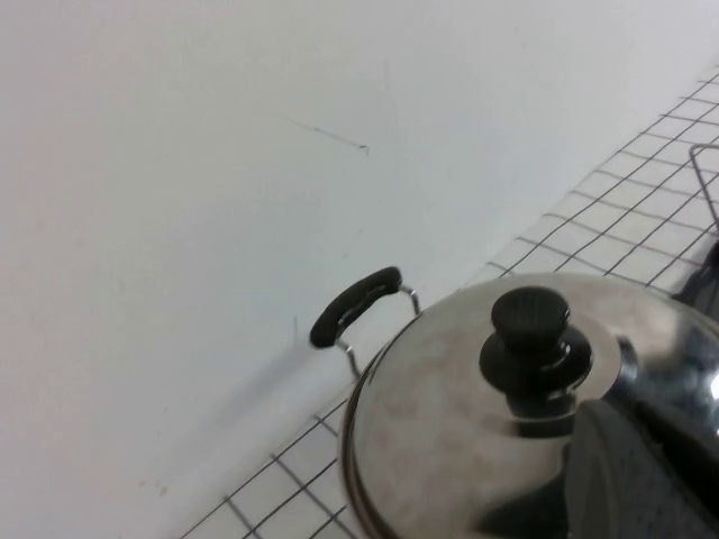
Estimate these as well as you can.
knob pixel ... [528, 338]
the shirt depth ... no shirt in view
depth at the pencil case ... not in frame
